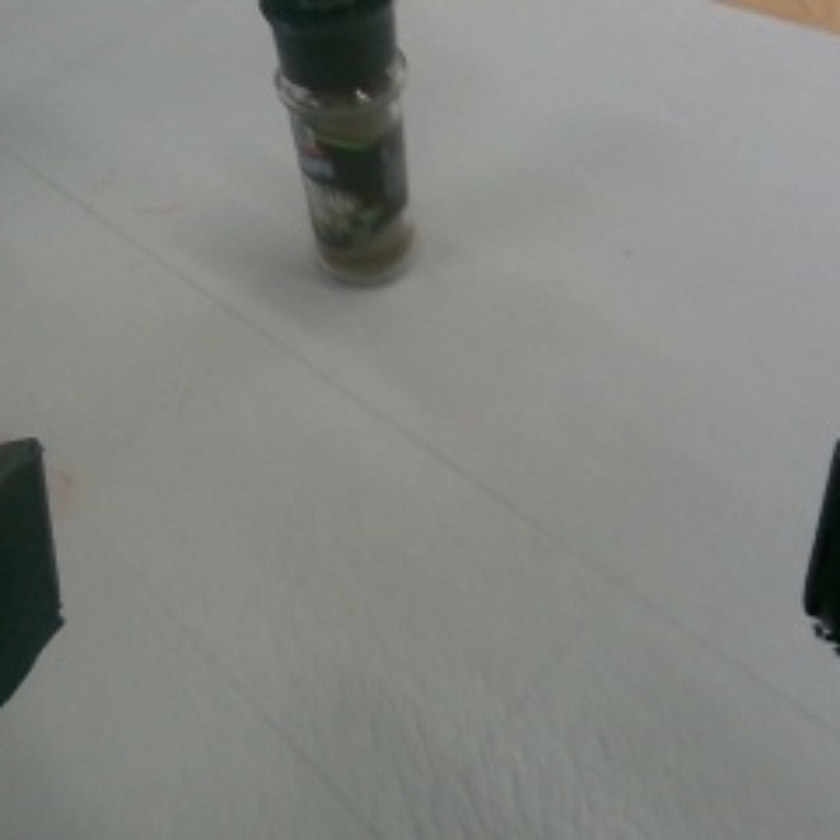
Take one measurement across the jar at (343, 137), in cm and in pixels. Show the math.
Real size: about 3.5 cm
Endpoints: (296, 146), (403, 126)
Size in the image = sqrt((403 - 296)^2 + (146 - 126)^2) = 109 px
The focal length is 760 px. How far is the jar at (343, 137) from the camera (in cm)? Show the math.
Depth = focal length * real size / size in the image = 760 * 3.5 / 109 = 24.4 cm
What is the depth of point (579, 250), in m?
0.291
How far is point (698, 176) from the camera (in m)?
0.308
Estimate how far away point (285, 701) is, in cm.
20.3
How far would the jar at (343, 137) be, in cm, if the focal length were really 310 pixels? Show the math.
Depth = focal length * real size / size in the image = 310 * 3.5 / 109 = 10.0 cm
